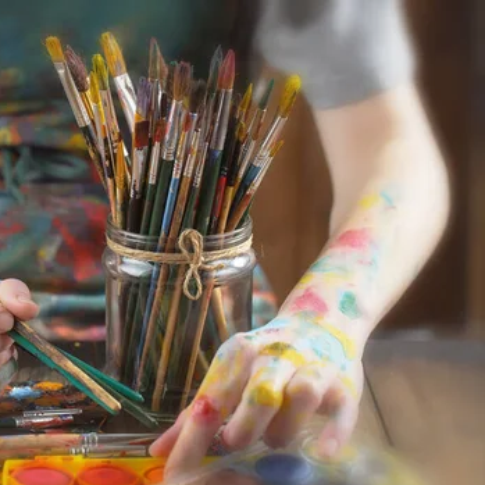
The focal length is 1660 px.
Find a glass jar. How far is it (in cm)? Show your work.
Location: (173, 311)
Edges: (135, 388), (248, 218)
Apparent span = sqrt((248 - 135)^2 + (388 - 218)^2) = 204 px
Physical span ≈ 14.1 cm
Depth = focal length * physical span / apparent span = 1660 * 14.1 / 204 = 114.7 cm
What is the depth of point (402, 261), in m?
1.269
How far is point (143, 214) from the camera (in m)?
1.133
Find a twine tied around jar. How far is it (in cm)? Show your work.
Location: (186, 257)
Edges: (109, 248), (246, 250)
Apparent span = sqrt((246 - 109)^2 + (250 - 248)^2) = 137 px
Physical span ≈ 9.3 cm
Depth = focal length * physical span / apparent span = 1660 * 9.3 / 137 = 112.7 cm
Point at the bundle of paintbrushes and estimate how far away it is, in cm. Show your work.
Location: (171, 203)
Edges: (154, 42), (177, 409)
Apparent span = sqrt((177 - 154)^2 + (409 - 42)^2) = 368 px
Physical span ≈ 25.1 cm
Depth = focal length * physical span / apparent span = 1660 * 25.1 / 368 = 113.2 cm
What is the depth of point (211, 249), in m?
1.133
